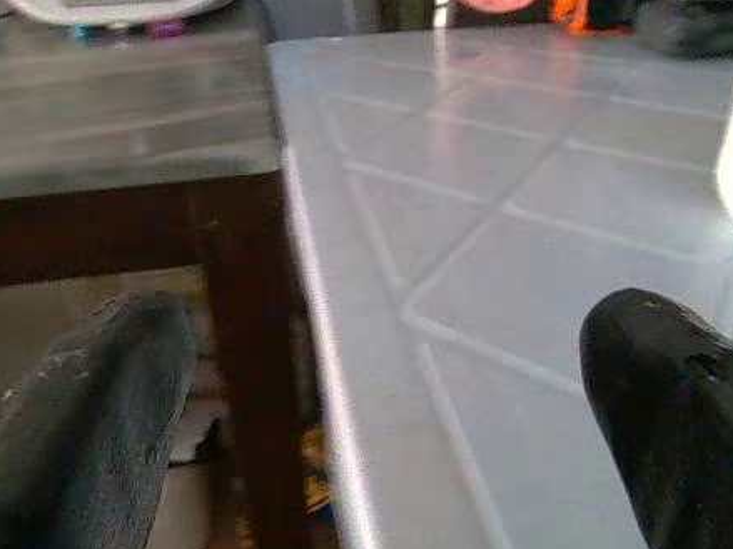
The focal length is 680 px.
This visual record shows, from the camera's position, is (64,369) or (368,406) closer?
(64,369)

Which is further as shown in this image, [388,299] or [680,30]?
[680,30]

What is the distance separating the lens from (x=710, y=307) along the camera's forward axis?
24.8 cm

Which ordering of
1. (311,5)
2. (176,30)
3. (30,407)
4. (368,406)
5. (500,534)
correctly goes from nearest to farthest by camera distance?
1. (30,407)
2. (500,534)
3. (368,406)
4. (176,30)
5. (311,5)

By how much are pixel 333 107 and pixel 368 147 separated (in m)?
0.087

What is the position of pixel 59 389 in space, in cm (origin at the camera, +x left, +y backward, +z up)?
(3.1, -6.7, -1.2)

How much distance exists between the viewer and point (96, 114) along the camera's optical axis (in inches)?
18.38

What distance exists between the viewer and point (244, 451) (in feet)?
1.821

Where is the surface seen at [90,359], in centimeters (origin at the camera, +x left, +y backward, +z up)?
(3.0, -7.3, -0.9)

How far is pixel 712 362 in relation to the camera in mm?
75

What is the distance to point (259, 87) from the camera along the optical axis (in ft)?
1.663

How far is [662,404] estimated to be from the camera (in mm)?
80

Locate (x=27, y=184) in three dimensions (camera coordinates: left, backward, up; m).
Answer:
(0.196, -0.382, 0.052)

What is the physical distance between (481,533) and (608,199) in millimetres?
210

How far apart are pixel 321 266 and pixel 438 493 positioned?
4.98 inches

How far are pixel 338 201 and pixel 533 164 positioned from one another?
4.42 inches

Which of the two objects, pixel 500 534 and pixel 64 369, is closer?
pixel 64 369

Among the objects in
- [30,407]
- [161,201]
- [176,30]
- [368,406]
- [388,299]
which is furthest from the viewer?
[176,30]

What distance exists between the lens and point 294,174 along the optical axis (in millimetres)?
371

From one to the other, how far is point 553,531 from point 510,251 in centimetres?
14.2

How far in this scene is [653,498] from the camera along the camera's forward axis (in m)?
0.083

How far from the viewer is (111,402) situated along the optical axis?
70mm

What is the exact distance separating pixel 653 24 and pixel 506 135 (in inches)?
10.57
